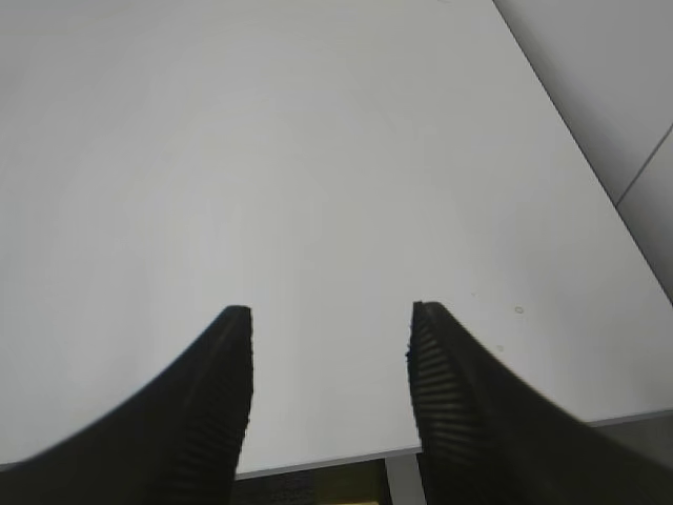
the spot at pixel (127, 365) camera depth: 35.1 cm
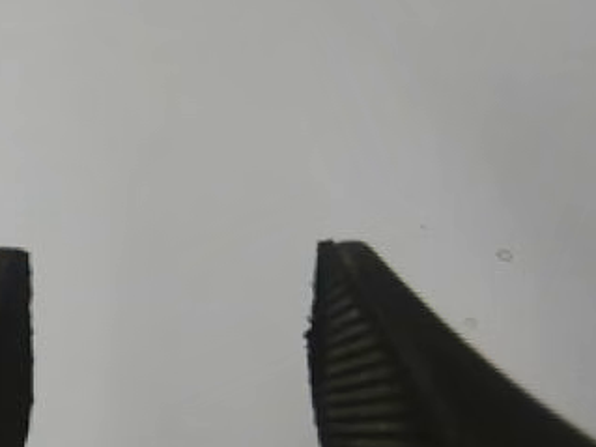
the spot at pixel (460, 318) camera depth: 38.4 cm
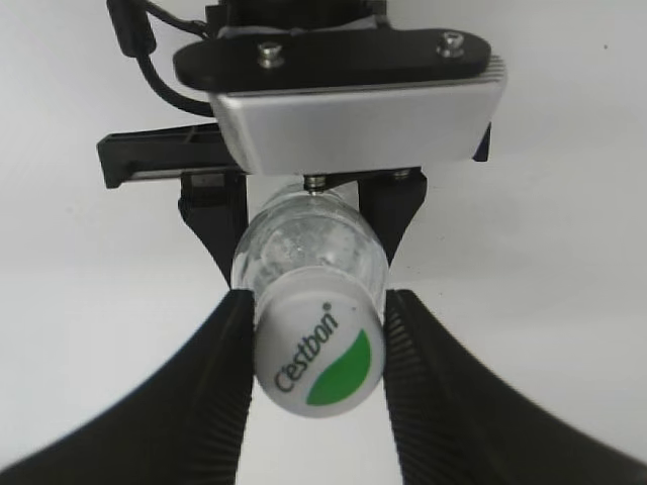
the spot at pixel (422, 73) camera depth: 12.4 cm
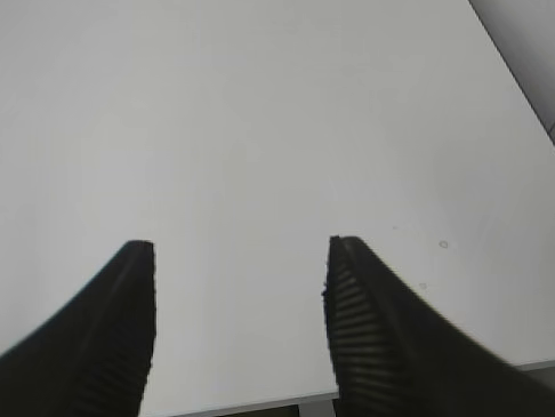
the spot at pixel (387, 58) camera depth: 48.4 cm
